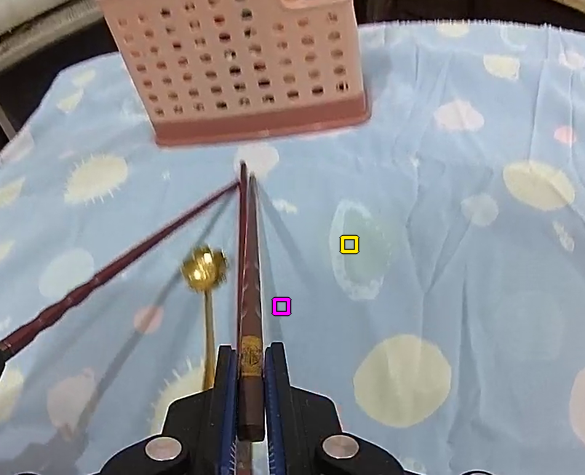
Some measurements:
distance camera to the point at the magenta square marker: 243 mm
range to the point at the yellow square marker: 264 mm
